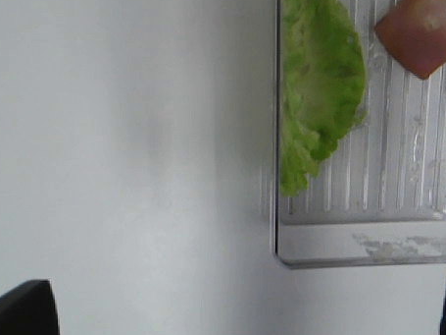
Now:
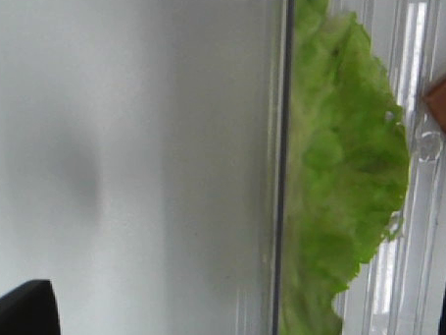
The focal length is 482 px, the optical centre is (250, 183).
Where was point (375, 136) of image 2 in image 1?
[342, 52]
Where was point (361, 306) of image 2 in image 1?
[341, 173]
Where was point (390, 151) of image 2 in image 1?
[352, 62]
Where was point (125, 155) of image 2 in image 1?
[187, 69]
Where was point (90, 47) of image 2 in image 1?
[167, 1]
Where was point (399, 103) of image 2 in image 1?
[356, 31]
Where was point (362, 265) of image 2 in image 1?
[338, 141]
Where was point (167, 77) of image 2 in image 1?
[211, 18]
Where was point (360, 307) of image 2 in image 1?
[340, 175]
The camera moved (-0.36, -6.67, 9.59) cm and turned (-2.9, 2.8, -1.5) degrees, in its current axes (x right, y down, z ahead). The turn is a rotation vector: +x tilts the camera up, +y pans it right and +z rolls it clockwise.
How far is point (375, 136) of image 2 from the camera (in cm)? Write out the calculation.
In image 1: (342, 52)
Lens distortion: small
Corrected for the turn = (342, 52) rotated by (2.9, -2.8, 1.5) degrees = (323, 29)
Parallax in y = 29 - 136 = -107 px
Pixels from centre = 29 - 183 = -154 px
Depth = (focal length * move down - pixels from centre * move ahead) / parallax = (482 * (-6.67) - (-154) * 9.59) / (-107) = (-3214.94 - (-1476.86)) / (-107) = -1738.08 / (-107) = 16.2 cm
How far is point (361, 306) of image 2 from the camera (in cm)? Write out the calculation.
In image 1: (341, 173)
Lens distortion: small
Corrected for the turn = (341, 173) rotated by (2.9, -2.8, 1.5) degrees = (318, 151)
Parallax in y = 151 - 306 = -155 px
Pixels from centre = 151 - 183 = -32 px
Depth = (focal length * move down - pixels from centre * move ahead) / parallax = (482 * (-6.67) - (-32) * 9.59) / (-155) = (-3214.94 - (-306.88)) / (-155) = -2908.06 / (-155) = 18.8 cm
